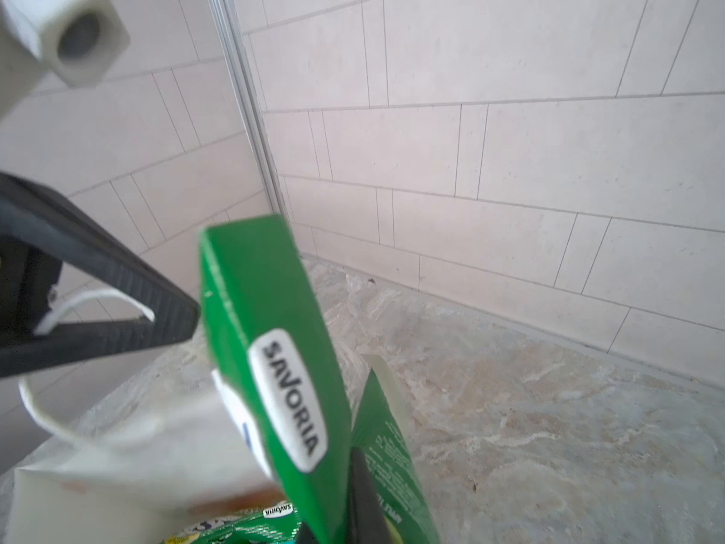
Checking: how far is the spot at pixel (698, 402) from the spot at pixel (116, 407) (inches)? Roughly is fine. About 35 inches
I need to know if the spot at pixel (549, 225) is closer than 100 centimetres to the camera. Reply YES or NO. YES
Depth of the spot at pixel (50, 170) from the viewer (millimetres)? About 462 millimetres
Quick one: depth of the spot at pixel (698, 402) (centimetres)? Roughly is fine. About 42 centimetres
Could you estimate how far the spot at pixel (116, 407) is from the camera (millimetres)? About 501 millimetres
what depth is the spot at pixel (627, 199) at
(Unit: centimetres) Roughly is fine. About 41 centimetres
